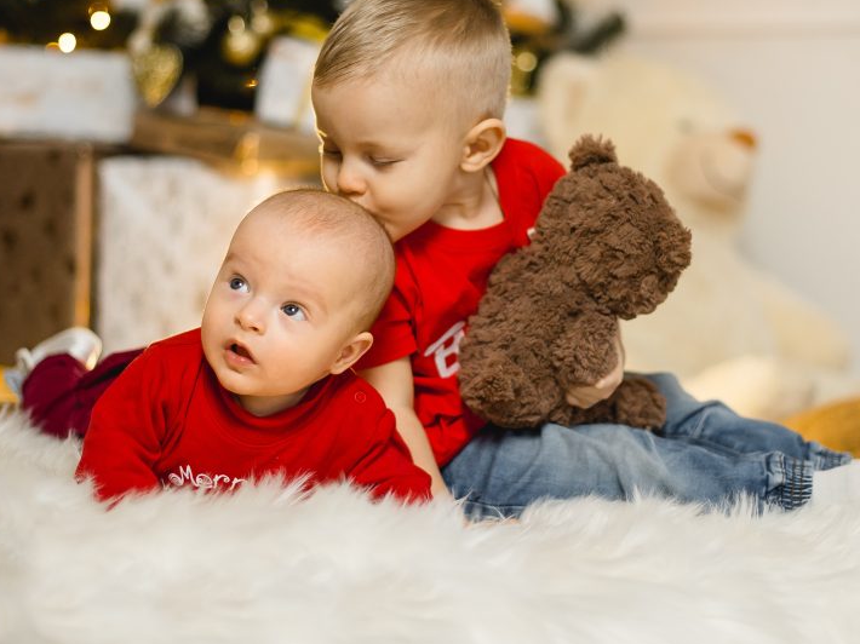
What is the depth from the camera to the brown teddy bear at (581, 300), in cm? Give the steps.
Edge pixels: (583, 135), (583, 424)
True size across the view ≈ 29.8 cm
Apparent size = 424 - 135 = 289 px
Focal length ≈ 1070 px
Distance from the camera = focal length · true size / apparent size = 1070 · 29.8 / 289 = 110.3 cm
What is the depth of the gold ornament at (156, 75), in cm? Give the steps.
Edge pixels: (155, 42), (155, 108)
True size across the view ≈ 13.5 cm
Apparent size = 108 - 42 = 66 px
Distance from the camera = focal length · true size / apparent size = 1070 · 13.5 / 66 = 218.9 cm
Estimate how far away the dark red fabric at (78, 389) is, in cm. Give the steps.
Edge pixels: (125, 350), (63, 438)
True size across the view ≈ 12.0 cm
Apparent size = √((125 - 63)² + (438 - 350)²) = 108 px
Distance from the camera = focal length · true size / apparent size = 1070 · 12.0 / 108 = 118.9 cm
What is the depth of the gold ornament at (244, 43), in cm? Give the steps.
Edge pixels: (238, 15), (238, 65)
True size across the view ≈ 10.6 cm
Apparent size = 65 - 15 = 50 px
Distance from the camera = focal length · true size / apparent size = 1070 · 10.6 / 50 = 226.8 cm
